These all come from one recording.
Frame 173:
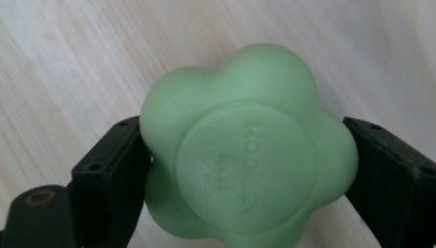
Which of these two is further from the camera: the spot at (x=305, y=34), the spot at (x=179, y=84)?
The spot at (x=305, y=34)
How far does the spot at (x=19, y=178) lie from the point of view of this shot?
0.133 meters
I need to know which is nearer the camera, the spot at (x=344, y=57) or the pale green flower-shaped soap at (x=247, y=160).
The pale green flower-shaped soap at (x=247, y=160)
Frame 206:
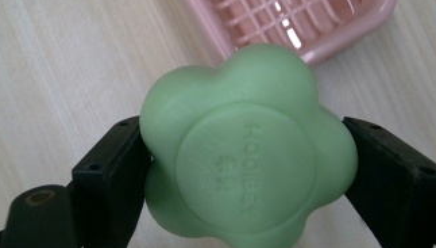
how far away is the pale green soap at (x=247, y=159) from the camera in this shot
0.071 meters
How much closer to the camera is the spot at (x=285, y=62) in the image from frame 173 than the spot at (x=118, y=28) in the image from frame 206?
0.084 meters
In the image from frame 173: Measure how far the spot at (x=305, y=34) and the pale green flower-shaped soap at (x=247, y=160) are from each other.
0.077 meters
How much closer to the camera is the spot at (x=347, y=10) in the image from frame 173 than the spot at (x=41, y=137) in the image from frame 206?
0.037 meters
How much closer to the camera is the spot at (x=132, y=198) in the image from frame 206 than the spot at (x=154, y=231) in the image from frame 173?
0.057 meters
